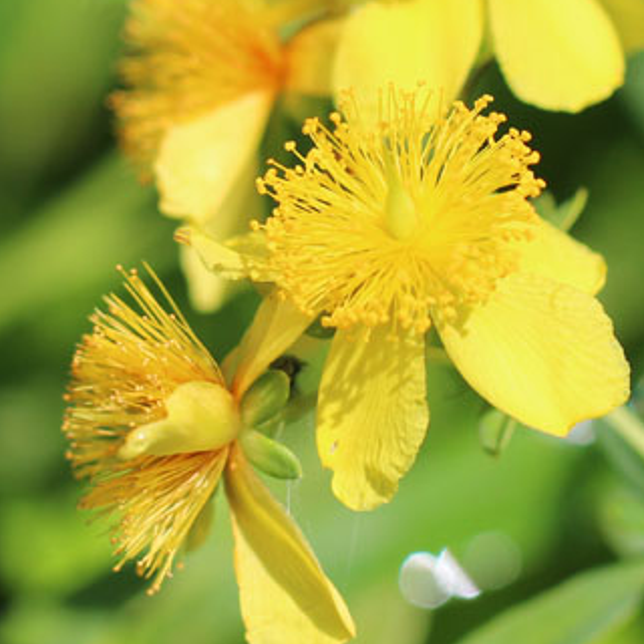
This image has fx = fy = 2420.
What is the direct line distance between the yellow flower at (x=425, y=270) and the yellow stamen cluster at (x=131, y=405)?
1.9 centimetres.
What's the depth of the yellow flower at (x=425, y=270) in this frame?
14.5 centimetres.
Please tell me the depth of the yellow stamen cluster at (x=131, y=405) as seen from the camera.
14.5 centimetres.
Has the yellow flower cluster at (x=355, y=188) got more than 6.4 centimetres of space between it and the camera?
Yep.
Now find how far pixel (x=91, y=371) is from pixel (x=244, y=190).
1.9 centimetres.
Is pixel (x=244, y=190) in excess of 29 centimetres from the lens?
Nope.
